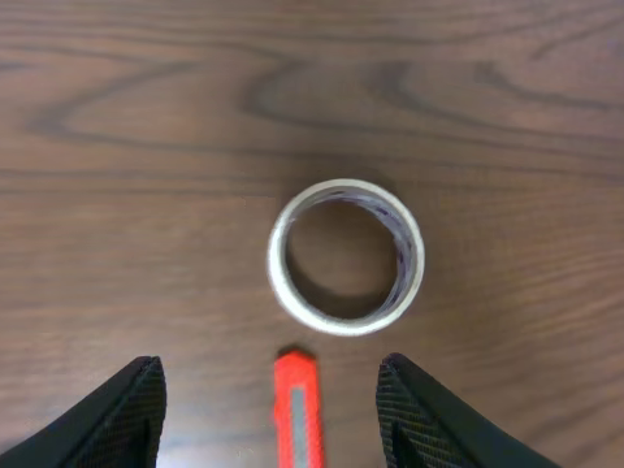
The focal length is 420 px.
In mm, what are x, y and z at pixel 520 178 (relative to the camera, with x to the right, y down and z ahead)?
(142, -38, 303)

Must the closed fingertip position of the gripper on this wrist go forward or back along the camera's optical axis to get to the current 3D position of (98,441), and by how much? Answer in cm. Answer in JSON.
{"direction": "back", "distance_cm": 3.7}

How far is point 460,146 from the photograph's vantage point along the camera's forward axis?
0.300m

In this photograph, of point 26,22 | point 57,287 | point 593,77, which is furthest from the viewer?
point 593,77

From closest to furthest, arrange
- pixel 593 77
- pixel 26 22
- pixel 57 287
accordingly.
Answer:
pixel 57 287
pixel 26 22
pixel 593 77

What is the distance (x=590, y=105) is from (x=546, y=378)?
0.196m

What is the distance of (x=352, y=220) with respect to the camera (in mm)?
278

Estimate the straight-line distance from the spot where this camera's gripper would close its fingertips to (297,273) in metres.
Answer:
0.172

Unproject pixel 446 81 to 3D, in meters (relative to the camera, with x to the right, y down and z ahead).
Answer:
(0.094, -0.108, 0.308)

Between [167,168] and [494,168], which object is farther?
[494,168]

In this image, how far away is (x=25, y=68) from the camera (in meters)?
0.260

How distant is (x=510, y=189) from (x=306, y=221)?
0.142 meters

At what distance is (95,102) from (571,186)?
32.8cm

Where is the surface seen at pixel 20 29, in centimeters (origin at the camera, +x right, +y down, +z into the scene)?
(-19.7, -13.8, 26.4)

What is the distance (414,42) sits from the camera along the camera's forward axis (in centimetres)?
30.9

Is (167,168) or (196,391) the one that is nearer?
(196,391)

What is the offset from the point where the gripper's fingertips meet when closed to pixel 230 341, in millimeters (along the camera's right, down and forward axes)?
(-40, 30, 157)

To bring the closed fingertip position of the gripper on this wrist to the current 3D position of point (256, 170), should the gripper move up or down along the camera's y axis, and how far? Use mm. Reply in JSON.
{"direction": "up", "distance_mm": 76}

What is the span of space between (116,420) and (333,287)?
0.688 feet

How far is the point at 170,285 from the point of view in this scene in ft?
0.825

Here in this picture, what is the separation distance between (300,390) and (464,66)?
0.819ft

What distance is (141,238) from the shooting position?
0.831 feet

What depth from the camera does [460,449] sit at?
57 millimetres

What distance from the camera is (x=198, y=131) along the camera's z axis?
0.891 ft

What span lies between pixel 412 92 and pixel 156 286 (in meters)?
0.216

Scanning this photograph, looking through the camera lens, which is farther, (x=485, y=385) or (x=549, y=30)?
(x=549, y=30)

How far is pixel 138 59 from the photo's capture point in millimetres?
274
